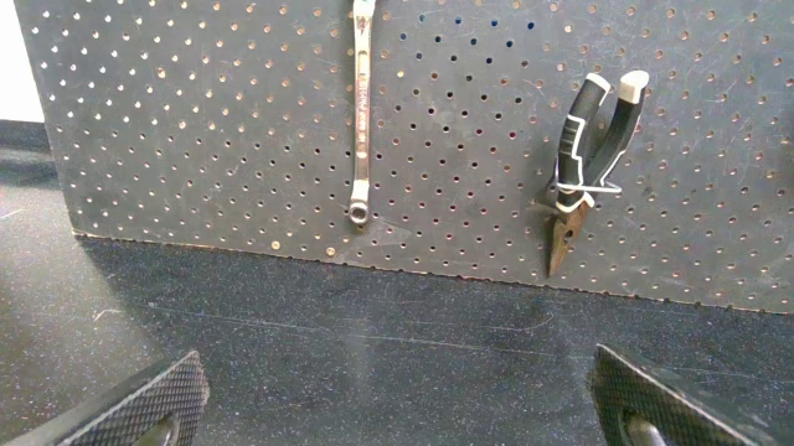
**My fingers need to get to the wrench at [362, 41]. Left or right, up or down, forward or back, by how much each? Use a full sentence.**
Measured from the fingertips in the gripper frame, the wrench at [362, 41] lies 35 millimetres to the left, 63 millimetres up and 248 millimetres forward.

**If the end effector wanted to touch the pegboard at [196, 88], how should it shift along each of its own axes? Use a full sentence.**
I can touch the pegboard at [196, 88] with my fingertips by moving 175 millimetres to the left, 27 millimetres up and 263 millimetres forward.

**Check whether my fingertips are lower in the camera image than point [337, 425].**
No.

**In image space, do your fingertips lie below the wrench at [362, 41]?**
Yes.

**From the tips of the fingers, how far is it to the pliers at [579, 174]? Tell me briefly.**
The pliers at [579, 174] lie roughly 239 millimetres from the fingertips.

